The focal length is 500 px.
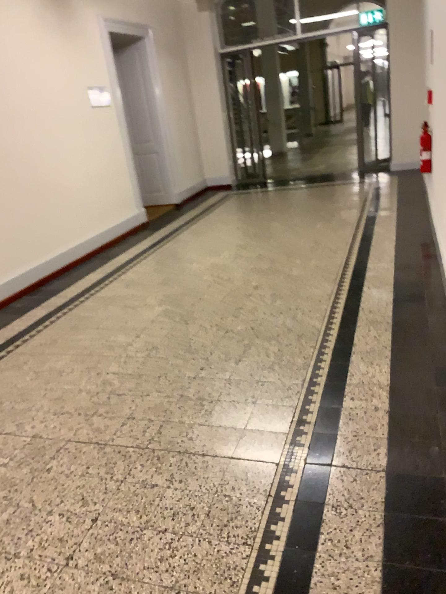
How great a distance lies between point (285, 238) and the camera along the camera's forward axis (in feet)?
16.3

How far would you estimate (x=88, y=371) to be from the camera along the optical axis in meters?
2.96

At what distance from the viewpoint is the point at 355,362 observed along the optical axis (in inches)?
105

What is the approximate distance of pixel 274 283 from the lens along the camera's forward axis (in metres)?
3.92

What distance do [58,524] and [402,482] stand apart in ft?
4.17

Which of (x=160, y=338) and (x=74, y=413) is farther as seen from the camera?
(x=160, y=338)

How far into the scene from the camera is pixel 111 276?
186 inches

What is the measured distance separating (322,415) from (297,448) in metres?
0.27

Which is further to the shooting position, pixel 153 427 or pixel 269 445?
pixel 153 427

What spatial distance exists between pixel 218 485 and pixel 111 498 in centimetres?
42

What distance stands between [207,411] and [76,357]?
3.73ft

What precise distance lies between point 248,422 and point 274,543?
2.28ft

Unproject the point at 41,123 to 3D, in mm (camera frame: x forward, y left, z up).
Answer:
(4797, 1734, 1614)

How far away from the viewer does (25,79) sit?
15.0ft

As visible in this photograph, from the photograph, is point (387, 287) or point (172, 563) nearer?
point (172, 563)

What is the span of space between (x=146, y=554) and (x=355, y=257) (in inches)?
123

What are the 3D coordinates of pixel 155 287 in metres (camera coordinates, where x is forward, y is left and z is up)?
(4.20, 0.56, 0.02)

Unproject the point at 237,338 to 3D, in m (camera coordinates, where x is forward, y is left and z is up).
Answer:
(3.10, -0.09, -0.30)

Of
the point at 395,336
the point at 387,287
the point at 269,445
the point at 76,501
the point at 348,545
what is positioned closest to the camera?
the point at 348,545

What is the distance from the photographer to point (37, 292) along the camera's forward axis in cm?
450

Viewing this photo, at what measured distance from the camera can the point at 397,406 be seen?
87.6 inches

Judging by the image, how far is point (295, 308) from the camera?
11.2ft

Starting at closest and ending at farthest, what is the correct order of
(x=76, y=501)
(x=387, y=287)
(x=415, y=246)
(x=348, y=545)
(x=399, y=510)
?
1. (x=348, y=545)
2. (x=399, y=510)
3. (x=76, y=501)
4. (x=387, y=287)
5. (x=415, y=246)
